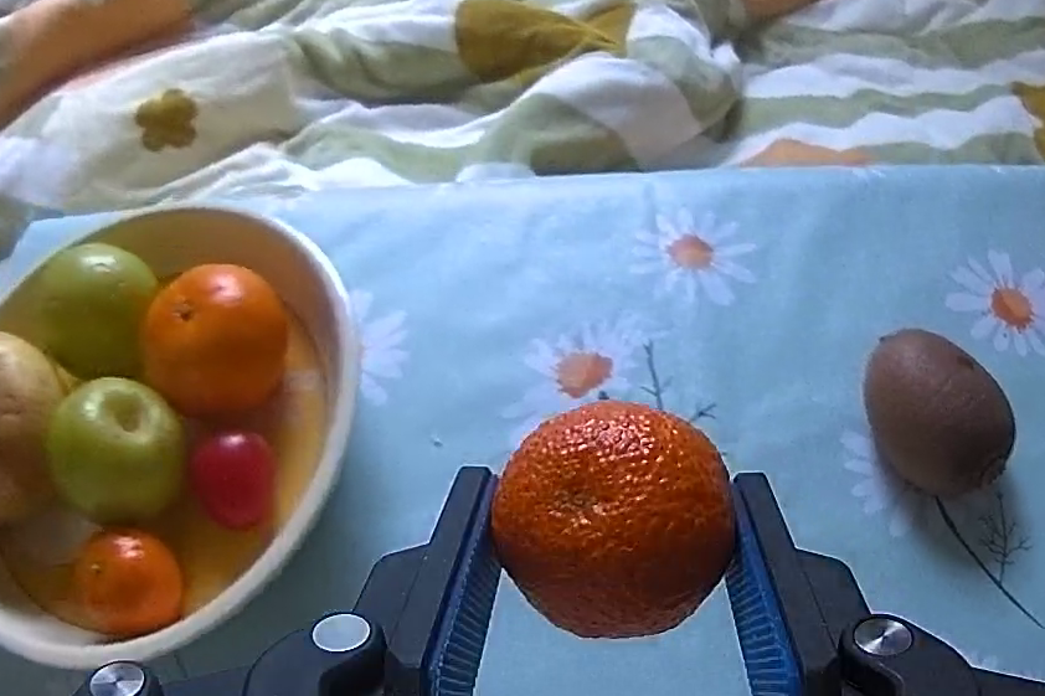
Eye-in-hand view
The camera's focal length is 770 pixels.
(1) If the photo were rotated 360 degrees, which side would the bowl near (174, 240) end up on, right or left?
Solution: left
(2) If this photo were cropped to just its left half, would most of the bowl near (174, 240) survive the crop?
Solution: yes
